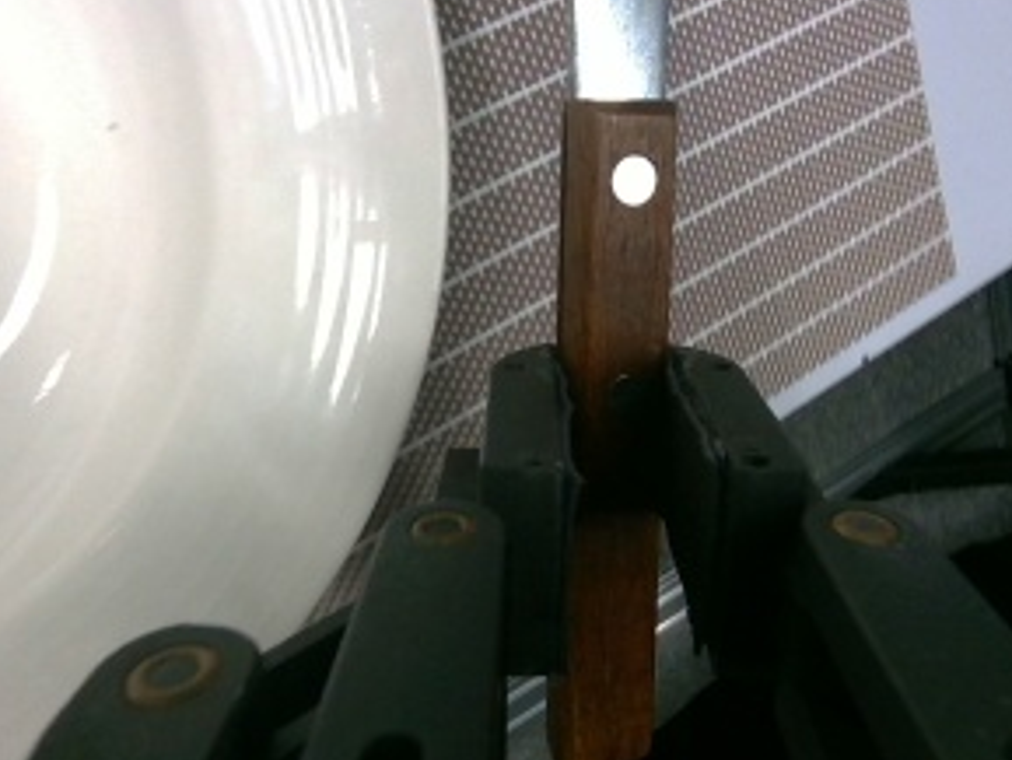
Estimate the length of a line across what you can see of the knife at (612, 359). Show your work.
Real size ≈ 1.2 cm
Edge pixels: (563, 358), (664, 362)
Size in pixels = √((664 - 563)² + (362 - 358)²) = 101 px
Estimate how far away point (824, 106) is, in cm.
16.9
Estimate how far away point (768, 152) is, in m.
0.17
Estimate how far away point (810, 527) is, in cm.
7.0
